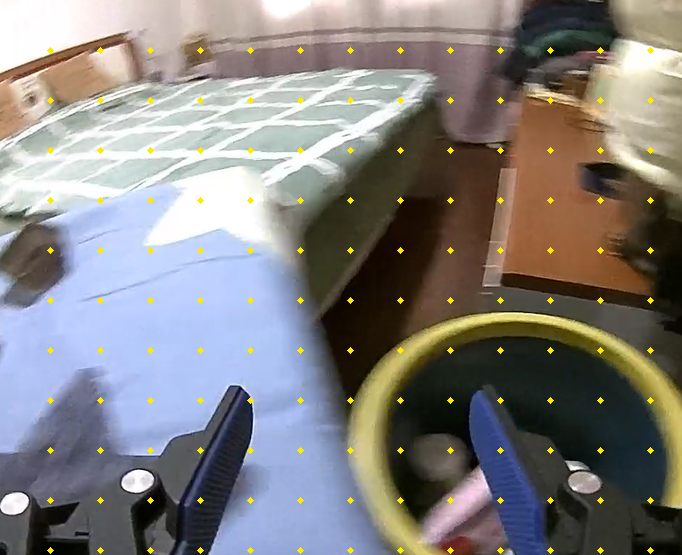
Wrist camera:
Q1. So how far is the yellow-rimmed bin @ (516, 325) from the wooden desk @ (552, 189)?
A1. The actual distance between the yellow-rimmed bin @ (516, 325) and the wooden desk @ (552, 189) is close to 62 cm.

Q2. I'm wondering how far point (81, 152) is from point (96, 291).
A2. The segment joining point (96, 291) and point (81, 152) has a length of 154 cm.

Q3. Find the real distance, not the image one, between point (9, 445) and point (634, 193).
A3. Measured in 3D, the distance from point (9, 445) to point (634, 193) is 79 cm.

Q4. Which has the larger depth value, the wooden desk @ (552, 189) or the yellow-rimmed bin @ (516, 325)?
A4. Of the wooden desk @ (552, 189) and the yellow-rimmed bin @ (516, 325), the one farther from the camera is the wooden desk.

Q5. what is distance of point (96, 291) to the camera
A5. The distance between the lens and point (96, 291) is 32 cm.

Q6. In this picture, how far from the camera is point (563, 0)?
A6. The depth of point (563, 0) is 199 cm.

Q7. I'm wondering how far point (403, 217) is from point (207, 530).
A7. Between point (207, 530) and point (403, 217), the distance is 220 cm.

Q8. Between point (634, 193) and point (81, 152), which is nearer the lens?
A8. Of point (81, 152) and point (634, 193), the camera is closer to point (634, 193).

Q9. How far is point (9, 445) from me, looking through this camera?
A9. From where the picture was taken, point (9, 445) is about 20 cm away.

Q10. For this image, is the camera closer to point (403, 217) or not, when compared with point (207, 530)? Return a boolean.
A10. false

